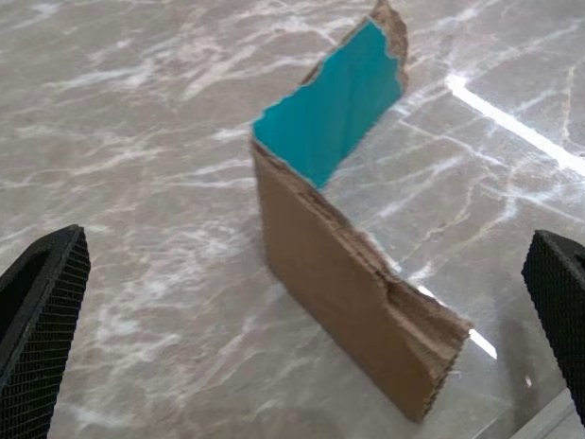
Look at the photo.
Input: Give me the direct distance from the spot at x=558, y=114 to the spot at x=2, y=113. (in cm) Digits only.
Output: 17.9
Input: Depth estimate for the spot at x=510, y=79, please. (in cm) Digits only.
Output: 19.7
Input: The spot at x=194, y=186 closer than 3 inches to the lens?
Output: No.
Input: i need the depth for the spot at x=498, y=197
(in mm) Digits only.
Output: 165
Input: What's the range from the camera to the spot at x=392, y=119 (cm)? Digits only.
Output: 18.9
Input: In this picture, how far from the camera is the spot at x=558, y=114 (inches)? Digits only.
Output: 7.3
